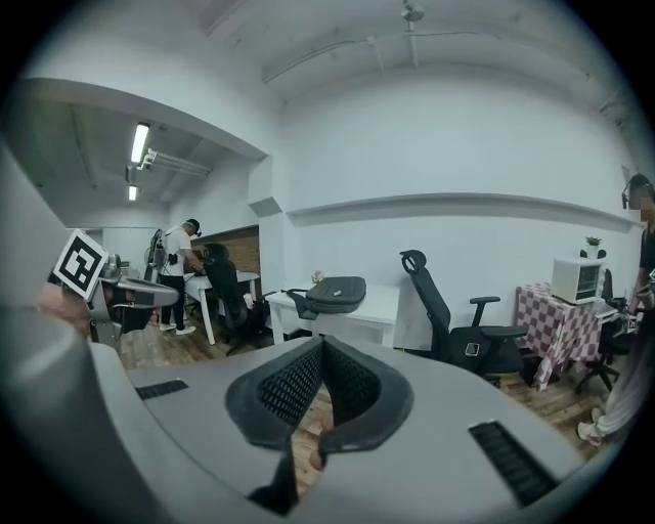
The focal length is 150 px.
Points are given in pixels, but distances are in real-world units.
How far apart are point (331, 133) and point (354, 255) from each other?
4.178 ft

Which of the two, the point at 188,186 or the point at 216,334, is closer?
the point at 216,334

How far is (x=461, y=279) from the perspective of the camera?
1.07 m

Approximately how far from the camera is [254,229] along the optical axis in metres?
2.08

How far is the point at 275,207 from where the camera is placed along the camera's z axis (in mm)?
1563

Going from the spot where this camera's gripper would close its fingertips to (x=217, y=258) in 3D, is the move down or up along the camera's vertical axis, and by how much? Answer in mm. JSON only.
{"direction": "up", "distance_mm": 70}

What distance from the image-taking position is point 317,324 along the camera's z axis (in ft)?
5.20

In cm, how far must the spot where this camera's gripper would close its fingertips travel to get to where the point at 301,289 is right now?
108.9

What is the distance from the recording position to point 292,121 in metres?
1.51

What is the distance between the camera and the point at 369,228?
1395mm

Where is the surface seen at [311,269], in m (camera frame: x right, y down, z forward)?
(-0.161, 0.102, 1.692)

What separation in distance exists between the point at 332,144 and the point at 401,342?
2.06m

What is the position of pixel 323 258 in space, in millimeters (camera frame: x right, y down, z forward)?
(-24, -21, 1618)

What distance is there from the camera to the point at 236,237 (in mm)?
2266

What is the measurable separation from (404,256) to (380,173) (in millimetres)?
730

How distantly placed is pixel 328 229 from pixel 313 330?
1.06 metres

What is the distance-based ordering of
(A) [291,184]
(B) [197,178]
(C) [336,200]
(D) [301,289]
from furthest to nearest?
1. (B) [197,178]
2. (A) [291,184]
3. (C) [336,200]
4. (D) [301,289]

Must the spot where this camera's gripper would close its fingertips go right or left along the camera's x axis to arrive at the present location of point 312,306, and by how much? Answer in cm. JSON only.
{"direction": "left", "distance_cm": 6.0}

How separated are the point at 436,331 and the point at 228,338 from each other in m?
2.05

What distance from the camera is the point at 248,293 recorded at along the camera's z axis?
79.86 inches

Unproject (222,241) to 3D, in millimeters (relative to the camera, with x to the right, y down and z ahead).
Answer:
(-1848, -346, 2455)

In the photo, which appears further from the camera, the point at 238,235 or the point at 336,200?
the point at 238,235

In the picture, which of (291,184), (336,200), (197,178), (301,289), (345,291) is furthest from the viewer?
(197,178)

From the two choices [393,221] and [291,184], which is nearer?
[393,221]

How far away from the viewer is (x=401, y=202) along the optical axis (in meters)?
1.25

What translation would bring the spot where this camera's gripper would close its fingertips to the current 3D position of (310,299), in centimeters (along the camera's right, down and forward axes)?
(-7.3, 14.7, 67.1)

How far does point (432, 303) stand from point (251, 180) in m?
2.06
